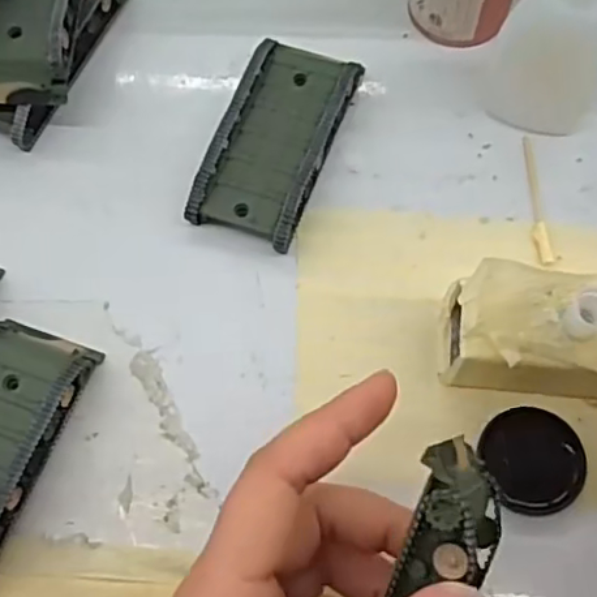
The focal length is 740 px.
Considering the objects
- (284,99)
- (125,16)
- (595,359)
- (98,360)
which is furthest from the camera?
(125,16)

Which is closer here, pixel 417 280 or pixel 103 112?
pixel 417 280

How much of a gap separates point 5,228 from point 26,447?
0.104m

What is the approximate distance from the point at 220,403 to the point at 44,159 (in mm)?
136

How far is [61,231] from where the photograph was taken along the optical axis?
0.994 feet

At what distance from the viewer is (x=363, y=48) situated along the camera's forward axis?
33.7 centimetres

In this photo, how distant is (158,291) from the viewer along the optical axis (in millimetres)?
291

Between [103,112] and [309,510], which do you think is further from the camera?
[103,112]

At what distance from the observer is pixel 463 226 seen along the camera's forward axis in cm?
30.0

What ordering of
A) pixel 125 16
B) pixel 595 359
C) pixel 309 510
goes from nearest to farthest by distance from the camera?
pixel 309 510 → pixel 595 359 → pixel 125 16

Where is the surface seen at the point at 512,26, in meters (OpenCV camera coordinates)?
(0.081, -0.103, 0.283)

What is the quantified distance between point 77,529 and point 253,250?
12.2cm

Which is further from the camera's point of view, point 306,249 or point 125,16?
point 125,16

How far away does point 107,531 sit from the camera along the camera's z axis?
25.4 cm

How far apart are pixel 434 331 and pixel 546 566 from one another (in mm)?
89

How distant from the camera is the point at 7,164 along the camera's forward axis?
1.046 feet

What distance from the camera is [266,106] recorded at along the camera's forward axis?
1.015 feet

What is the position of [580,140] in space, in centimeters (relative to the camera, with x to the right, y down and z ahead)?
(11.9, -6.7, 31.5)

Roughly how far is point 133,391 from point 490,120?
0.186 m

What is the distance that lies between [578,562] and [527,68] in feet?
0.592

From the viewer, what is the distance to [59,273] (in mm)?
295

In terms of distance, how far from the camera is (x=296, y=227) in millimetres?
299

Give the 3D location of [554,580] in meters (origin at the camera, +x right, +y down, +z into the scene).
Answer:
(0.085, 0.094, 0.249)
